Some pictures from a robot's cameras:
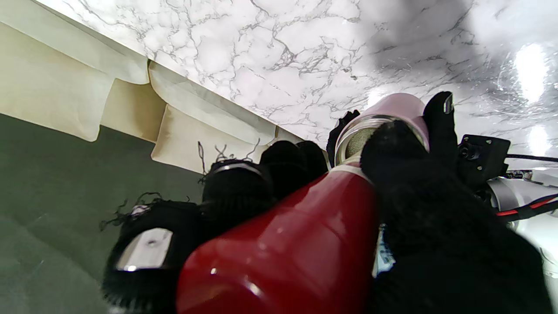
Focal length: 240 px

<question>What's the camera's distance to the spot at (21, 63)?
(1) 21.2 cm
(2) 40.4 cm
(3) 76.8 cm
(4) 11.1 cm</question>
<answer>(2)</answer>
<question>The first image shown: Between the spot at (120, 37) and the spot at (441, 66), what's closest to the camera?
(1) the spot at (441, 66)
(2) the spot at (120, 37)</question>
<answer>(1)</answer>
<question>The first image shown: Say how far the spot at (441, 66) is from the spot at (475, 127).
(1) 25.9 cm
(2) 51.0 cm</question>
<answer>(1)</answer>
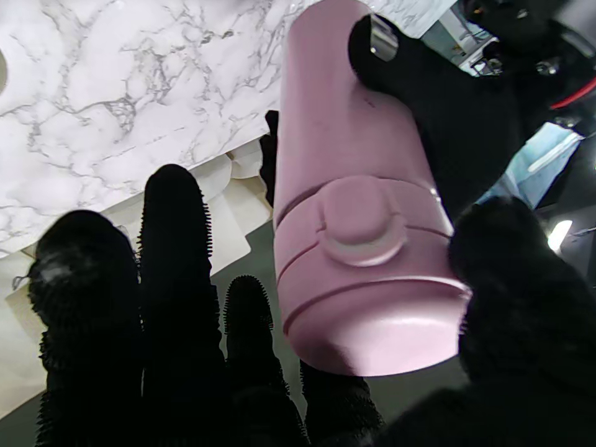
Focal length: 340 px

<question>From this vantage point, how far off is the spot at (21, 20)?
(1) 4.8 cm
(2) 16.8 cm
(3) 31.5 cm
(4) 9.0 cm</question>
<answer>(2)</answer>
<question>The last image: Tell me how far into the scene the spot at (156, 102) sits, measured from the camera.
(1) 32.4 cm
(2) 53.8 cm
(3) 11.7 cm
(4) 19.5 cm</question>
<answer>(1)</answer>
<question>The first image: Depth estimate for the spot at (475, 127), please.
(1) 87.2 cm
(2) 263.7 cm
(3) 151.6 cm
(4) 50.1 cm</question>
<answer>(4)</answer>
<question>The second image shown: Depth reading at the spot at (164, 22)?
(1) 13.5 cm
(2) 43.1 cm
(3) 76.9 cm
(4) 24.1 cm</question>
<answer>(4)</answer>
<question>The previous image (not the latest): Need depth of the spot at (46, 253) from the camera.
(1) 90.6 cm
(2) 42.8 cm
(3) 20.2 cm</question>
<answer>(2)</answer>
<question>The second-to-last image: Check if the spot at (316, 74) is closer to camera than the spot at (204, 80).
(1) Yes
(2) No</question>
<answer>(1)</answer>
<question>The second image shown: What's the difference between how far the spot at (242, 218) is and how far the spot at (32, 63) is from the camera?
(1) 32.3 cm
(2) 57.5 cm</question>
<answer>(2)</answer>
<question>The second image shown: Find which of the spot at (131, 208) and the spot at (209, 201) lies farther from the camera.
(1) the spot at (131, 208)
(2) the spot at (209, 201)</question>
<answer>(2)</answer>
